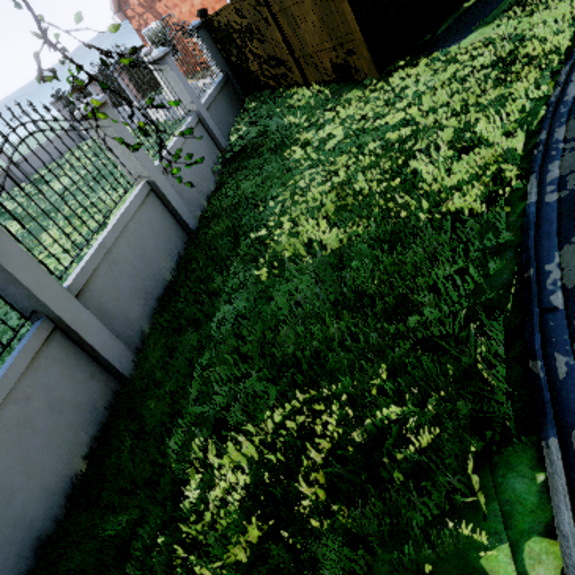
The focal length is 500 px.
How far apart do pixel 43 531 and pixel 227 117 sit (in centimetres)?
1119

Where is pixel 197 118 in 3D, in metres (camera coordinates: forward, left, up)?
(12.12, 1.87, 3.72)

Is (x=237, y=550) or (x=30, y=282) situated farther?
(x=30, y=282)

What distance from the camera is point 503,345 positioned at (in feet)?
12.7

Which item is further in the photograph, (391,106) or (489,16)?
(489,16)

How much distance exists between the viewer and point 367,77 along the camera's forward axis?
11.4 metres

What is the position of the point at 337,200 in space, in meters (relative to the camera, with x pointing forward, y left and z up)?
(7.43, -0.79, 1.24)

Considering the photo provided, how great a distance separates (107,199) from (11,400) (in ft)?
34.2

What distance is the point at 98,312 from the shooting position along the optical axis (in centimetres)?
689

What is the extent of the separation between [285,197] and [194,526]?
565cm

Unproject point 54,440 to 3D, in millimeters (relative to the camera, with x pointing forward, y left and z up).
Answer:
(5559, 2335, -1599)

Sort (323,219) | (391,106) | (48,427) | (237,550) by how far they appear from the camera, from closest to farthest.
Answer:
(237,550) → (48,427) → (323,219) → (391,106)

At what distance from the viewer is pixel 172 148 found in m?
10.5

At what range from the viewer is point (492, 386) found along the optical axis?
364 centimetres

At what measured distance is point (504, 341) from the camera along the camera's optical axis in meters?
3.91

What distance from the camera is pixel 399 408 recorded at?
377cm

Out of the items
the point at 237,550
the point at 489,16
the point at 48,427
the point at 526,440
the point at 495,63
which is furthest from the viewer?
the point at 489,16

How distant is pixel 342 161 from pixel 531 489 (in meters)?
6.83

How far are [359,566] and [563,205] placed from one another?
12.9 feet

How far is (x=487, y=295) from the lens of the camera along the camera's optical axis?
4225mm

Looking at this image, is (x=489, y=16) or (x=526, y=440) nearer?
(x=526, y=440)

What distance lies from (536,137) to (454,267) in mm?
2496

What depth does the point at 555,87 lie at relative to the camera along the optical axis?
6.78 meters
